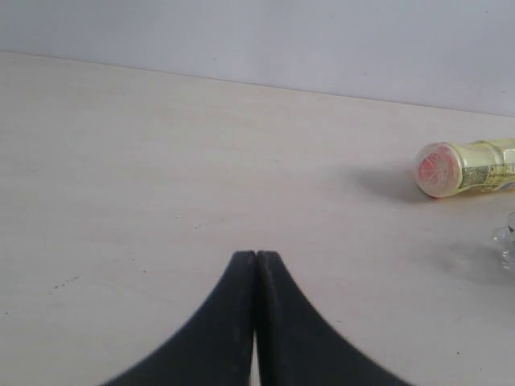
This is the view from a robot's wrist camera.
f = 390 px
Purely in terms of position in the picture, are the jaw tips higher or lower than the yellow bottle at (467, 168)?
Lower
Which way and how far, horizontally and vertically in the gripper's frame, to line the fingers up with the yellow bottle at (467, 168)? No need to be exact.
Right by 23 cm; down by 7 cm
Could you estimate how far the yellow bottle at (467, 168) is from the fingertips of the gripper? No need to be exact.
About 39 cm
